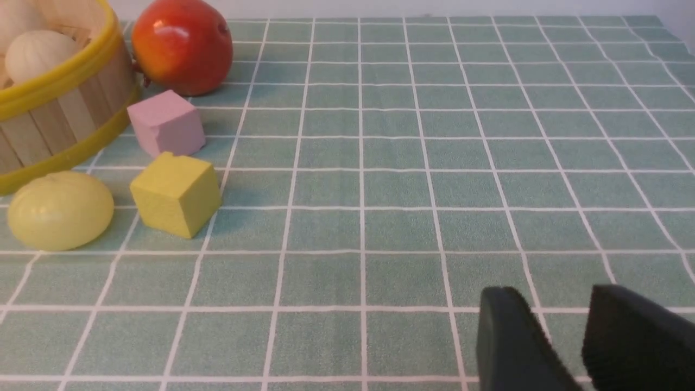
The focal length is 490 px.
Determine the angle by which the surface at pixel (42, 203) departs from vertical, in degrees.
~66 degrees

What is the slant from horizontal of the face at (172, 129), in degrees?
~89 degrees

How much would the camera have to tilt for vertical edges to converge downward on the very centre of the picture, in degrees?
~47 degrees

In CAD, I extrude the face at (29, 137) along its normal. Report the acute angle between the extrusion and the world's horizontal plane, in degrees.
~3 degrees

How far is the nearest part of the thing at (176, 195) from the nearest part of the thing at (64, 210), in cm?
~1.6 cm

